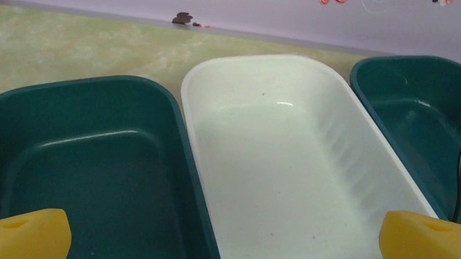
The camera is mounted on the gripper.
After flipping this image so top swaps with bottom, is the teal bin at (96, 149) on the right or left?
left

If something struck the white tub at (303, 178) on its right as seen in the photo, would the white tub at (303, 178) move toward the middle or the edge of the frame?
the middle

